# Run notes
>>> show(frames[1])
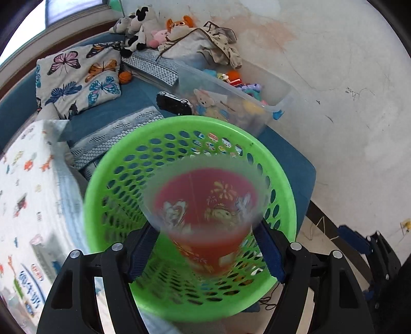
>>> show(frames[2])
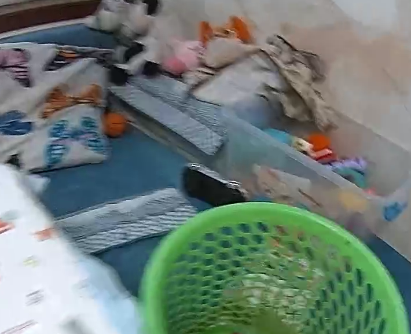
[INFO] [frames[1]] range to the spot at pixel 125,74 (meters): 0.749
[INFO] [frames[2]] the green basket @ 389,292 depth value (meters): 0.334
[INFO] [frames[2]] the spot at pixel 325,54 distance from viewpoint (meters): 0.903
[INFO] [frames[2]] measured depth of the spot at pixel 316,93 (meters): 0.901
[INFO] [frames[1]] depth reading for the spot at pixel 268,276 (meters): 0.149
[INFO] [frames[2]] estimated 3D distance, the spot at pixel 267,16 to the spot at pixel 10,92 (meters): 0.793
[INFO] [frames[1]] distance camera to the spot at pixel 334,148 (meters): 0.548
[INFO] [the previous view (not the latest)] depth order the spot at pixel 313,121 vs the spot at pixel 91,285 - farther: spot at pixel 313,121
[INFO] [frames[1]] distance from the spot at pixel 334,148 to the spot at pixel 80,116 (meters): 1.287
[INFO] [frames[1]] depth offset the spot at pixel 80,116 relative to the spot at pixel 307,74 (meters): 0.166
